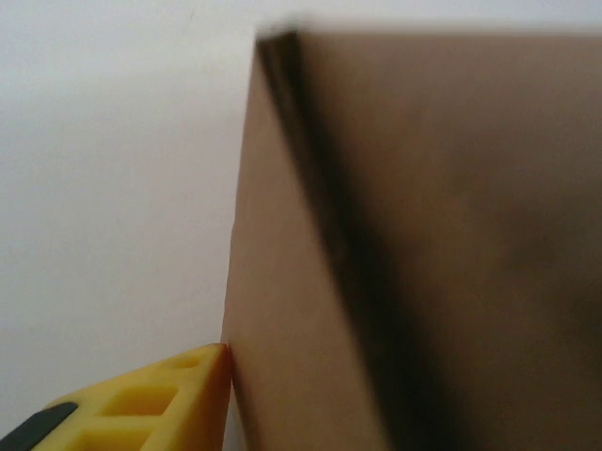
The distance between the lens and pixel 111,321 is 4.2 in.
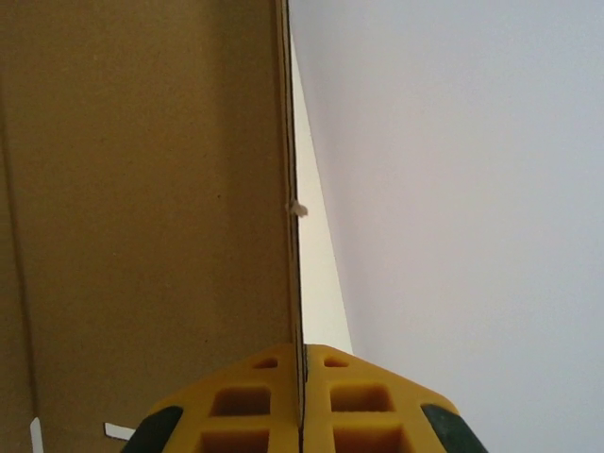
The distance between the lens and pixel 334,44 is 16.8 in.
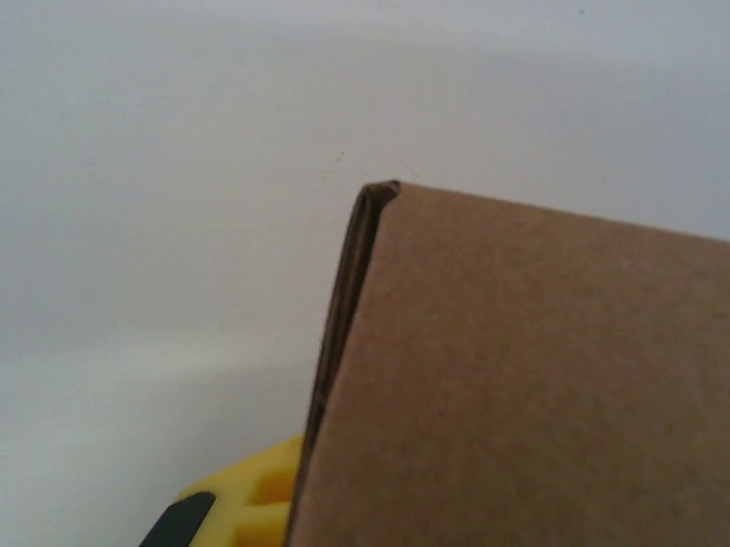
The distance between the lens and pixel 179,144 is 7.5 in.
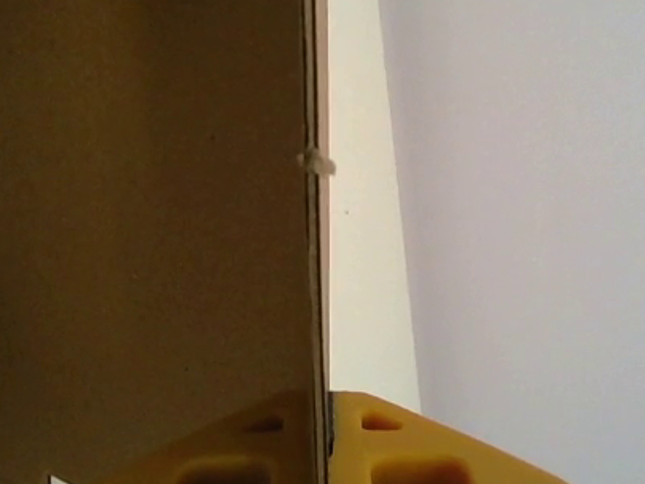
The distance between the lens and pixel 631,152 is 18.1 in.
